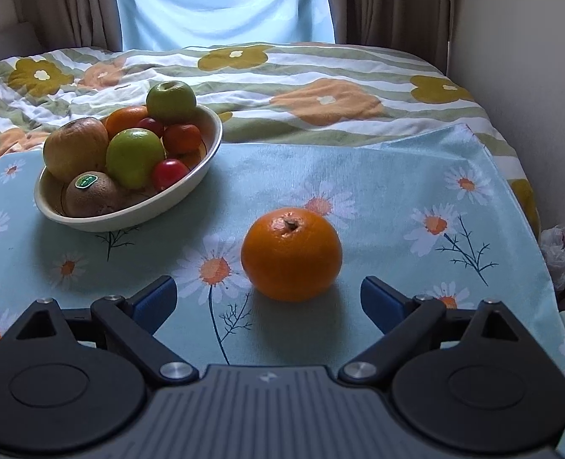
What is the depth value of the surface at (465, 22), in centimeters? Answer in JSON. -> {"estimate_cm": 87.9}
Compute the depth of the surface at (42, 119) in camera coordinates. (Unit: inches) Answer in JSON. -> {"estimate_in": 32.6}
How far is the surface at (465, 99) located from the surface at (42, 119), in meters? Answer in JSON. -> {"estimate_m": 1.399}
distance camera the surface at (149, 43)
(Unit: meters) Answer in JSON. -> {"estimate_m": 1.363}
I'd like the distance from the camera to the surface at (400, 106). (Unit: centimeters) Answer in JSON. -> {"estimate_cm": 73.1}
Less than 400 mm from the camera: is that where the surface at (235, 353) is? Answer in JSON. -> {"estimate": true}
